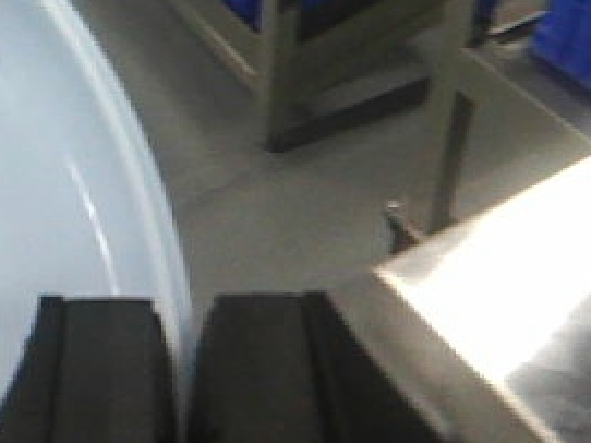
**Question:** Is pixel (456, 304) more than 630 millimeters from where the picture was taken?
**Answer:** no

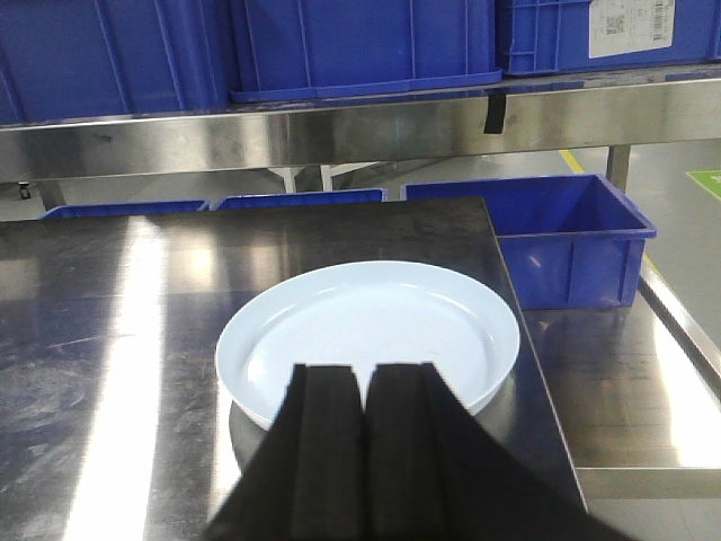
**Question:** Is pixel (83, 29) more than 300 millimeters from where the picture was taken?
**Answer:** yes

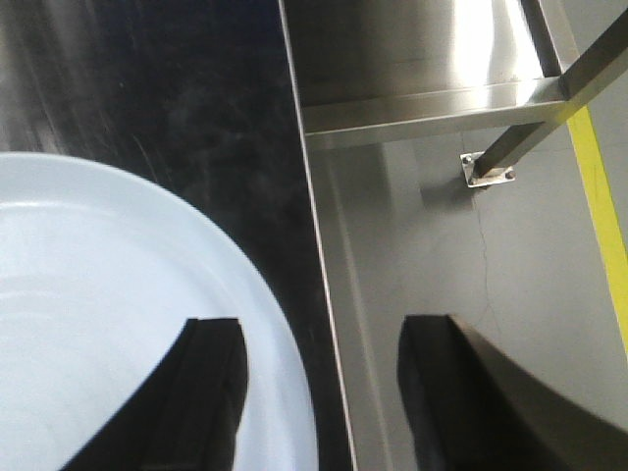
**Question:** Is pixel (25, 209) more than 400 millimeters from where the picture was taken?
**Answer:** no

